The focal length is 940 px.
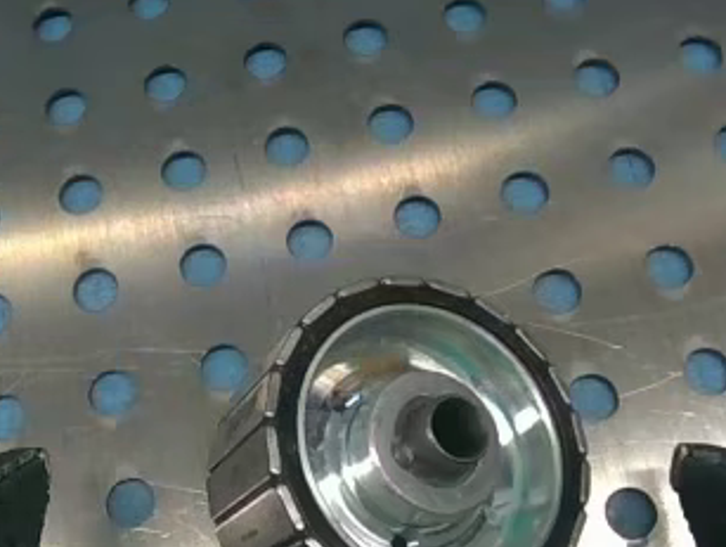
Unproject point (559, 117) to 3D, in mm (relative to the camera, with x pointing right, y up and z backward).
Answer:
(31, 25, -161)

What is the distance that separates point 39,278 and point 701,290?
10.0 cm

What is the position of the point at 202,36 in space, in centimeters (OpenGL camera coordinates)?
(-2.8, 4.1, -16.4)

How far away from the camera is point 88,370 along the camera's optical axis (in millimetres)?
134

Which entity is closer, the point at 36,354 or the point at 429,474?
the point at 429,474

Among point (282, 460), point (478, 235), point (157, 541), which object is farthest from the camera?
point (478, 235)

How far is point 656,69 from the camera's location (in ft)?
0.54

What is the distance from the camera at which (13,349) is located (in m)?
0.14

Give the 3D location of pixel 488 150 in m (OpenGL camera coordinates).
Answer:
(0.020, 0.019, -0.157)

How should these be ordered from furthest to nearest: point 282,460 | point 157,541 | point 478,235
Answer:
point 478,235 → point 157,541 → point 282,460

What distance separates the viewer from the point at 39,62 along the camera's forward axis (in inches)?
6.29

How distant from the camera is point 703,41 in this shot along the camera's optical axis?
17.0cm

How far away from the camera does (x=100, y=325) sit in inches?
5.41

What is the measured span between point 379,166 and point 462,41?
0.03m

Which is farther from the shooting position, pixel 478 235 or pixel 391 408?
pixel 478 235

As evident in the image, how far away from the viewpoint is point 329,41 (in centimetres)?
16.5

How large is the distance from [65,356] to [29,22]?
0.07m

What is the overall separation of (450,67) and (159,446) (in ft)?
0.26

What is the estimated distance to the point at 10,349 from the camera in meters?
0.14

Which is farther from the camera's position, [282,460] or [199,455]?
[199,455]

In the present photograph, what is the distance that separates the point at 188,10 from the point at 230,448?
0.09 m

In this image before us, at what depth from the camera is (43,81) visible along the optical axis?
15.8cm

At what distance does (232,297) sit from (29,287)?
1.23 inches
